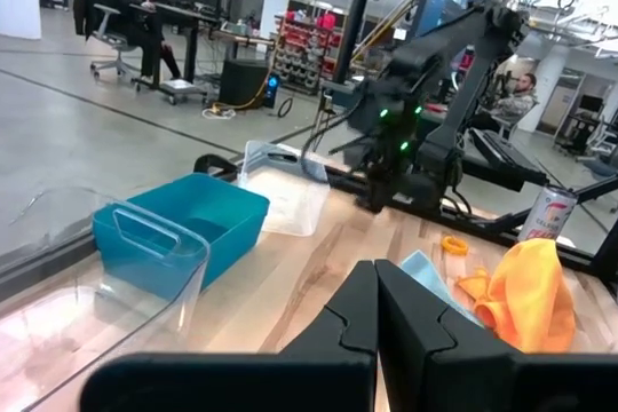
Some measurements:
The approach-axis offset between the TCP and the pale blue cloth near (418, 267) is 25.8 centimeters.
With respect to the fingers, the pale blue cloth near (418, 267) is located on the right.
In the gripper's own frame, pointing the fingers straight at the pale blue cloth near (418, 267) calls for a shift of 7.2 centimeters to the right and 13.9 centimeters down.
